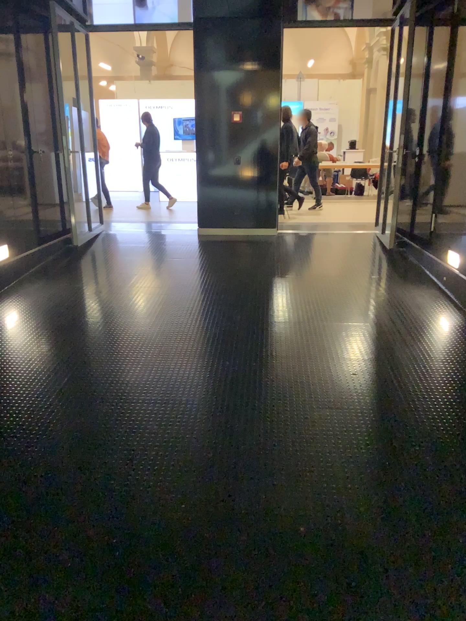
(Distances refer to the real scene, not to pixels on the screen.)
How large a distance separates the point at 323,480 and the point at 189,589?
0.78 metres

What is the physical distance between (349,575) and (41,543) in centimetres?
113

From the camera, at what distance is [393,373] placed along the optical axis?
318 cm

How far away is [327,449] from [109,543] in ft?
3.56

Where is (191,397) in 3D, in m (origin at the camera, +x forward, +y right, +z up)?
(2.93, -0.24, -0.51)

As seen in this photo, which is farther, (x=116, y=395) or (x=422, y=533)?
(x=116, y=395)

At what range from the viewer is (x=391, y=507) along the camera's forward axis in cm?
210

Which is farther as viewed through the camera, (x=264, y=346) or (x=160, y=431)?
(x=264, y=346)

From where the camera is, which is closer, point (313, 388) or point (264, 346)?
point (313, 388)

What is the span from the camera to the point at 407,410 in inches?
110

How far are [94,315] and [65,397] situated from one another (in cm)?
130

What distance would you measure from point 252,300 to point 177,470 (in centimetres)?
223

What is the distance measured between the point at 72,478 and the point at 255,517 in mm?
832

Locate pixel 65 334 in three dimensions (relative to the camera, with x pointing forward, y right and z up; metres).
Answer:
(3.76, -1.23, -0.19)

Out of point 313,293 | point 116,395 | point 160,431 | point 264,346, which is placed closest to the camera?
point 160,431

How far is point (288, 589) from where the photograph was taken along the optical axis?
1.74 metres

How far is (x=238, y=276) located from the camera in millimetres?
4984

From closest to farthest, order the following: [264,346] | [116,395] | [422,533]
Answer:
1. [422,533]
2. [116,395]
3. [264,346]

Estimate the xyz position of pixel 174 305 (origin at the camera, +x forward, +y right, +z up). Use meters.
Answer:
(4.32, -0.49, 0.03)

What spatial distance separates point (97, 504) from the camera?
213cm

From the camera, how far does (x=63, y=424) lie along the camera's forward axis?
267 centimetres

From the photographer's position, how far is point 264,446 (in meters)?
2.50

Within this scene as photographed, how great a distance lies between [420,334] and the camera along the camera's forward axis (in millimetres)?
3701
